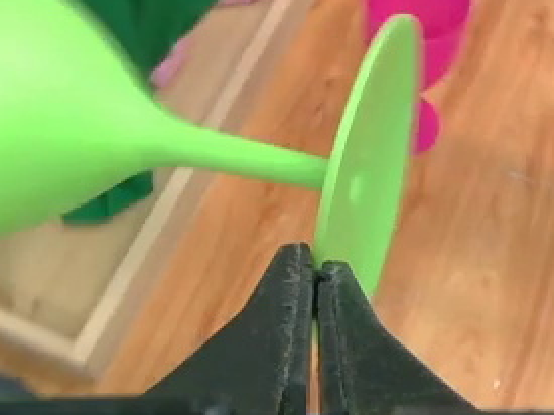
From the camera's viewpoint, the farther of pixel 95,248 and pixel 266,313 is pixel 95,248.
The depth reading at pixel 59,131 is 178 mm.
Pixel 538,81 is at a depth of 760 mm.
